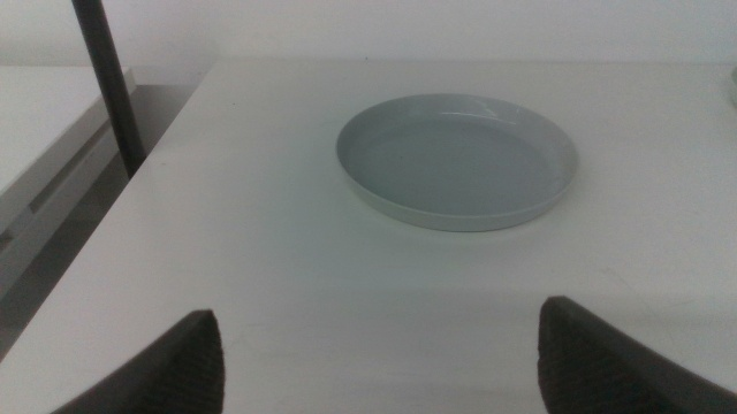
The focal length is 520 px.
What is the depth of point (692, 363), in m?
0.263
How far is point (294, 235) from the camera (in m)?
0.350
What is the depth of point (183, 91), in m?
0.644
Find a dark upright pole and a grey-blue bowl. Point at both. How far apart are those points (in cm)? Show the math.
Dark upright pole: pixel (109, 93), depth ≈ 40.6 cm
Grey-blue bowl: pixel (457, 161), depth ≈ 42.3 cm
Gap in the image plane ≈ 27.7 cm
Depth gap = 42.3 − 40.6 = 1.7 cm
Straight-line distance = √(gap in the image plane² + depth gap²) = √(27.7² + 1.7²) = 27.8 cm
